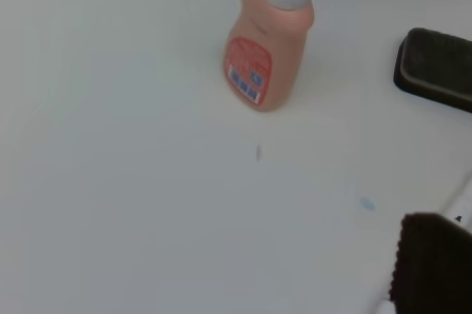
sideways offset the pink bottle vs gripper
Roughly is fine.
The off-center distance of the pink bottle from the gripper centerline is 6cm to the right.
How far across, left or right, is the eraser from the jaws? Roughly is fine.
Taken left-right from the claw, the eraser is located 19cm to the right.
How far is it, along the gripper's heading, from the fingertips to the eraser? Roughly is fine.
Projected onto the approach axis, the distance from the fingertips to the eraser comes to 30cm.
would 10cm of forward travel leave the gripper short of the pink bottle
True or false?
True.
